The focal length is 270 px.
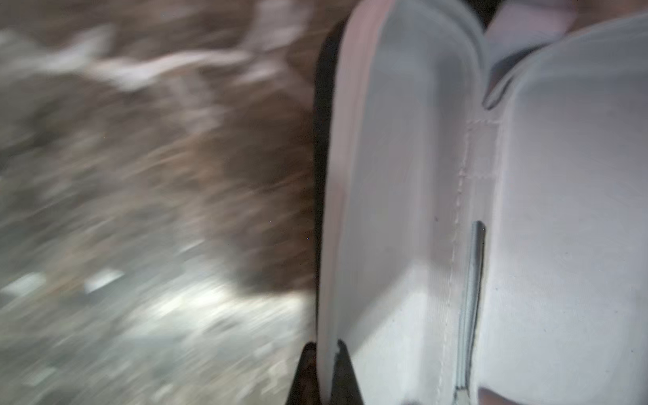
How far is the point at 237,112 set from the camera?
0.103 m

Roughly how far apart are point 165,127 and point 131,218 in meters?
0.037

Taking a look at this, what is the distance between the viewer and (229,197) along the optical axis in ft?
0.361

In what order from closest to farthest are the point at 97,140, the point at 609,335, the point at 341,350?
1. the point at 341,350
2. the point at 97,140
3. the point at 609,335

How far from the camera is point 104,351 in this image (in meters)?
0.116

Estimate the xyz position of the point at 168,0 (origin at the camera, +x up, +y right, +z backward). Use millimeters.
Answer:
(66, -55, -92)

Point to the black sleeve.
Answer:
(398, 201)

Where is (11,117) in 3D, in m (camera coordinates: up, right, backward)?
(0.028, -0.111, -0.093)

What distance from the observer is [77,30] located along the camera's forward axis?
90 millimetres

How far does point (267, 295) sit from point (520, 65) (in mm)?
134

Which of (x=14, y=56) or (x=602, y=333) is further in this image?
(x=602, y=333)

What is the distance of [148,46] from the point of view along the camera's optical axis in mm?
94

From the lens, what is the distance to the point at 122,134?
99 mm

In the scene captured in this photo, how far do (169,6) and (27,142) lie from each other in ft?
0.228

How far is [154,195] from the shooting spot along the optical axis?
0.346ft

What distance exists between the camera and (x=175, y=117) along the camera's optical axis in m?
0.101

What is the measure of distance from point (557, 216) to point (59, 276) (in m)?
0.209
